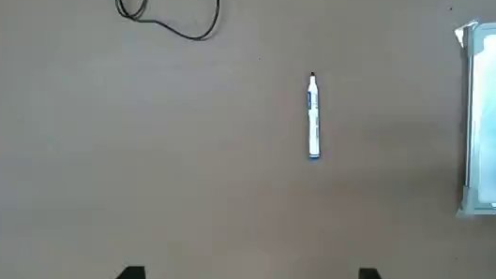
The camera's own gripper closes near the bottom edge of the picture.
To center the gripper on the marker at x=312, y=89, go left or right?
right
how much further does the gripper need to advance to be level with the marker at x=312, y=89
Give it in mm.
429
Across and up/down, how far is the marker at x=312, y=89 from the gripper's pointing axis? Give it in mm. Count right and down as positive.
(62, -101)
